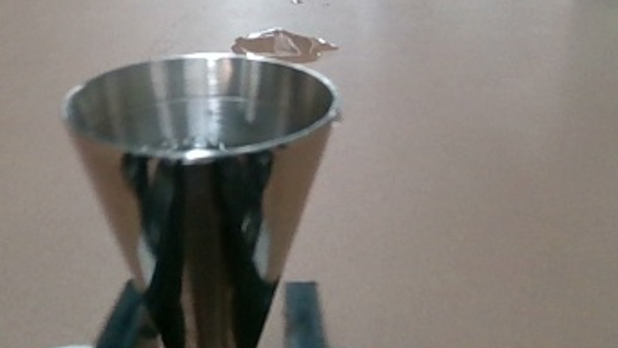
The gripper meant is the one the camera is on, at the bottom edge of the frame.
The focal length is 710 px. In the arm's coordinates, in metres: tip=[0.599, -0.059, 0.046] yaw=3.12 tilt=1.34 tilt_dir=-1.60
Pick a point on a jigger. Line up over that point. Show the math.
Jigger: at (194, 223)
Going straight down, the gripper lands at: (218, 344)
Offset right in the picture ≈ 0.000 m
Offset up in the picture ≈ -0.044 m, ignoring height (the point only appears above the landing spot because of the viewpoint)
Picture right, in the arm's axes = (cos(yaw), sin(yaw)) = (cos(3.12), sin(3.12)) = (-1.000, 0.022)
Picture up, in the arm's axes = (-sin(yaw), cos(yaw)) = (-0.022, -1.000)
Move = offset right * picture right + offset up * picture up = 0.000 * (-1.000, 0.022) + (-0.044) * (-0.022, -1.000) = (0.001, 0.044) m
Goal = tip + move = (0.599, -0.059) + (0.001, 0.044) = (0.600, -0.015) m
Length of the move = sqrt(0.001^2 + 0.044^2) = 0.044 m
Lined up to begin with (within 0.02 m)? 0.044 >= 0.02, so no
